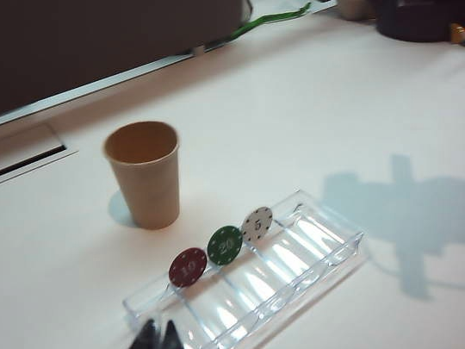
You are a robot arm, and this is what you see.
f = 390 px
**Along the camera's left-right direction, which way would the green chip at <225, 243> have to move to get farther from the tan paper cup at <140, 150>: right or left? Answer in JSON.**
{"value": "right"}

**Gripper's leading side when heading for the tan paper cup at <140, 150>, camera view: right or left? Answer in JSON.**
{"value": "left"}

